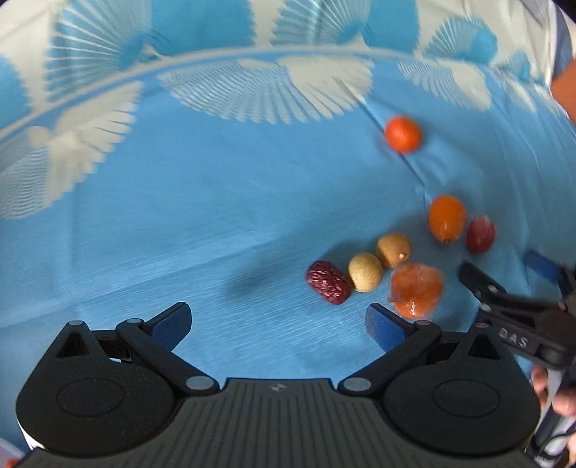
> Before I pick it up, is the red date wider than 0.044m?
Nope
> Longest visible extent of the red date?
End to end, the red date spans about 0.032m.
> How far is the kumquat at pixel x=446, y=217 located from the wrapped red fruit at pixel x=480, y=235?
As the crow flies, the kumquat to the wrapped red fruit at pixel x=480, y=235 is 0.040m.
> The wrapped orange fruit at pixel x=416, y=288 and the blue cloth: which of them is farther from the lens?
Of the wrapped orange fruit at pixel x=416, y=288 and the blue cloth, the one sitting further away is the blue cloth.
